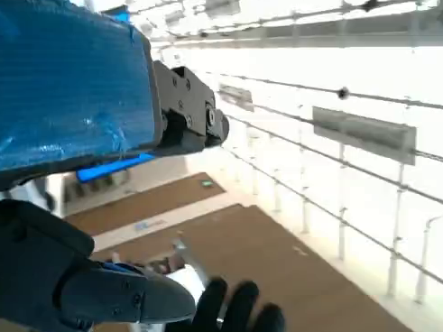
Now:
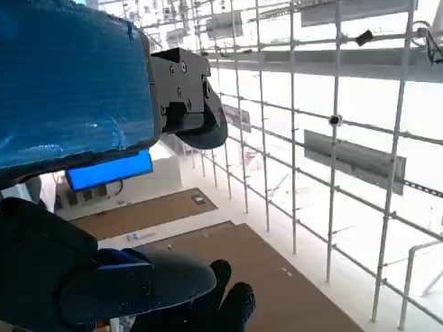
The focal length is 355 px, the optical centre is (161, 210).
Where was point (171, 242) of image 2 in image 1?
[182, 228]
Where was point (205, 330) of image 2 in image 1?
moved
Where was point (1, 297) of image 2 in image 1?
on the gripper
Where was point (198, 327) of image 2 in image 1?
moved
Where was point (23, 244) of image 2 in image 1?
on the gripper
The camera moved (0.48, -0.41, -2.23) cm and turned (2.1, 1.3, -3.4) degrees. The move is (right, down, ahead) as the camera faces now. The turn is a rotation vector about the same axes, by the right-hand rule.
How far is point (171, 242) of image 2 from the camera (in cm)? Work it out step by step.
In image 1: (182, 228)
Lens distortion: small
With the camera's turn undone = (182, 228) rotated by (-2.1, -1.3, 3.4) degrees = (172, 242)
Shift in x = 172 - 171 = 1 px, too small to triangulate
Depth: about 348.6 cm
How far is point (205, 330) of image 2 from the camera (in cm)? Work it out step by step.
In image 1: it moved, so can't triangulate
Depth: about 27.2 cm
